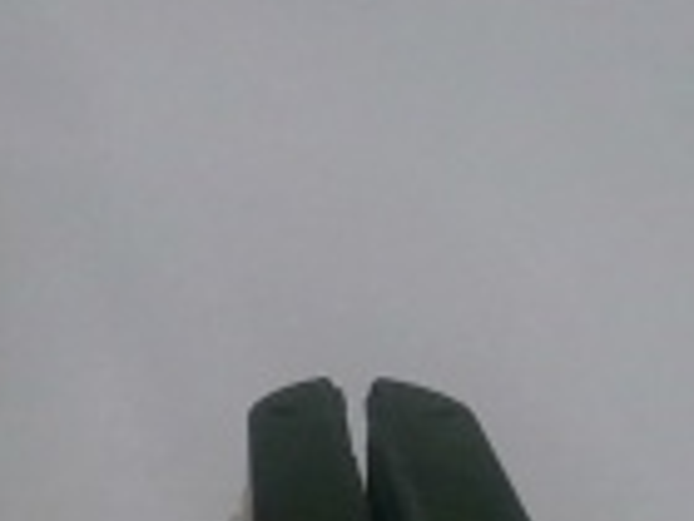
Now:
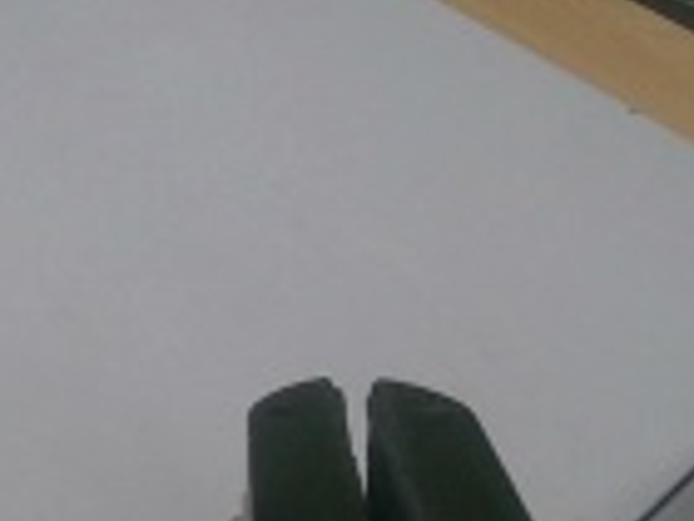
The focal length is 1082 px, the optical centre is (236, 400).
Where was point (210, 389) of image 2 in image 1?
out of view
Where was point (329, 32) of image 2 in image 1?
out of view
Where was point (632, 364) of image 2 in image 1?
out of view
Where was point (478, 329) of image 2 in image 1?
out of view
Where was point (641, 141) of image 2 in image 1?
out of view
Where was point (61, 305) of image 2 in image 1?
out of view
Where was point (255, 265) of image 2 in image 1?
out of view
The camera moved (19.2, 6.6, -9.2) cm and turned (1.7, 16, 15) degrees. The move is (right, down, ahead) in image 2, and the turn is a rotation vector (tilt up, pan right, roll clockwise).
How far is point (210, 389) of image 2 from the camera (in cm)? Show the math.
Match in image 1: out of view, so can't triangulate
Estimated depth ~ 28.9 cm
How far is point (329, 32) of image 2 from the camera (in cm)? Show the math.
Match in image 1: out of view, so can't triangulate
Estimated depth ~ 40.1 cm
